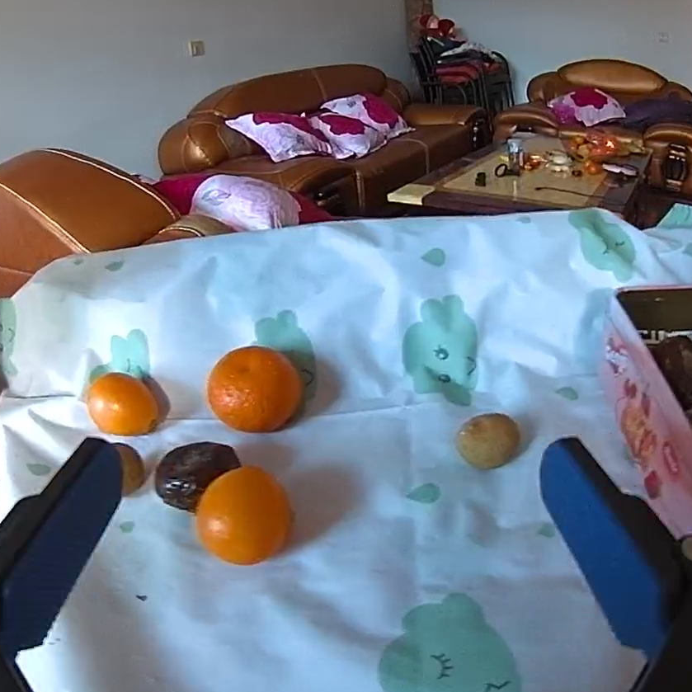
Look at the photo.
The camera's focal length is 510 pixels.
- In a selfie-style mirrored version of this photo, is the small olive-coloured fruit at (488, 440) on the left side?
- Yes.
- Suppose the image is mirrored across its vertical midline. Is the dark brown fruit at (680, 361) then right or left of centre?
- Left.
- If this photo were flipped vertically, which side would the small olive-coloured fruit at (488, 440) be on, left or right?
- Right.
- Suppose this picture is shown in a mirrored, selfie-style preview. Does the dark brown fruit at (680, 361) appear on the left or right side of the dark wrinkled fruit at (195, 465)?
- Left.
